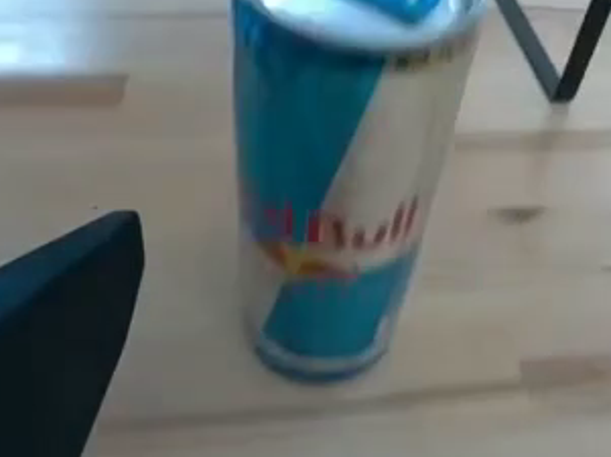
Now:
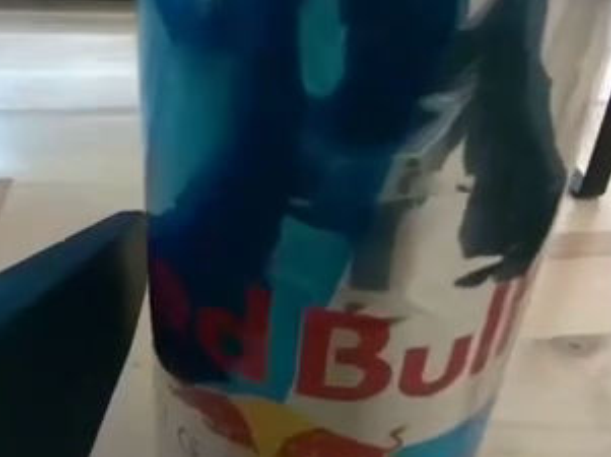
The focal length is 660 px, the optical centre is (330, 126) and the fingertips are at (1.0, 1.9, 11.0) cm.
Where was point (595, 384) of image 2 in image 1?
[529, 241]
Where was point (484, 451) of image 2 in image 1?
[416, 277]
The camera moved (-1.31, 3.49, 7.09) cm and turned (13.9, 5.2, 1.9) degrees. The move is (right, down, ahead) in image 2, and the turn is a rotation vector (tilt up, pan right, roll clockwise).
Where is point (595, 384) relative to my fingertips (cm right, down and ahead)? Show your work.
Match in image 1: (529, 241)
Lens distortion: small
Corrected for the turn = (529, 241) rotated by (-13.9, -5.2, -1.9) degrees = (484, 406)
Parallax in x = 484 - 595 = -111 px
Pixels from centre = 484 - 330 = 154 px
Depth = (focal length * move right - pixels from centre * move ahead) / parallax = (660 * (-1.31) - 154 * 7.09) / (-111) = (-864.6 - 1091.86) / (-111) = -1956.46 / (-111) = 17.6 cm
Right of the camera = (x - centre x) * depth / focal length = (595 - 330) * 17.6 / 660 = 7.1 cm
Down from the camera = (y - centre y) * depth / focal length = (384 - 126) * 17.6 / 660 = 6.9 cm
From the fingertips = (right, down, depth) - fingertips = (7.1, 6.9, 17.6) - (1.0, 1.9, 11.0) = (6.1, 5.0, 6.6) cm
Between the fingers? no
